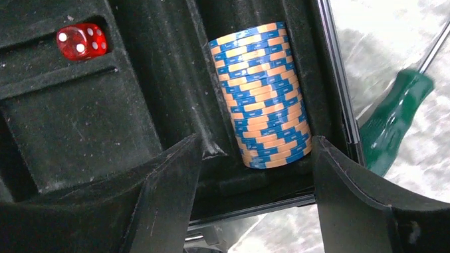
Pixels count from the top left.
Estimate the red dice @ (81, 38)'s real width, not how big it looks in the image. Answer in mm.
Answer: Just about 25 millimetres.
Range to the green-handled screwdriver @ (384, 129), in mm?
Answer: Estimated at 160 millimetres.
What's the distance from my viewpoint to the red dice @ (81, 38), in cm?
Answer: 15.6 centimetres.
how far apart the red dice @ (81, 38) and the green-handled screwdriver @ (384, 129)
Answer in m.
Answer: About 0.174 metres, straight-line.
